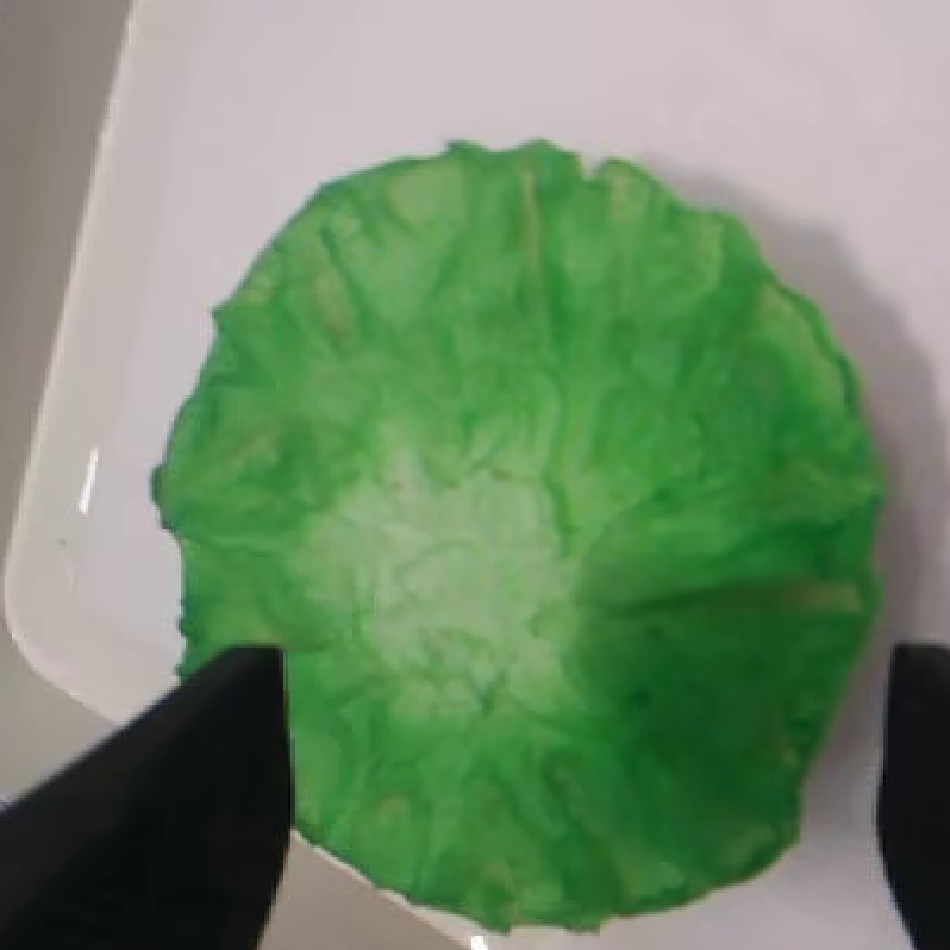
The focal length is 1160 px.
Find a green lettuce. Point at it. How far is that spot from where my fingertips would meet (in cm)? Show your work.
Where the fingertips would meet: pixel (583, 720), depth ≈ 12.2 cm
Green lettuce: pixel (520, 453), depth ≈ 17.1 cm
Ahead = object depth - fingertip depth = 17.1 - 12.2 = 4.9 cm
Right of the fingertips ≈ -1.0 cm
Down from the fingertips ≈ -2.9 cm
Straight-line distance = √(ahead² + right² + down²) = √(4.9² + (-1.0)² + (-2.9)²) = 5.8 cm
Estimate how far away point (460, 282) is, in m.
0.17
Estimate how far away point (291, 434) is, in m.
0.19
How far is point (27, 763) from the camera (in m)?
0.23
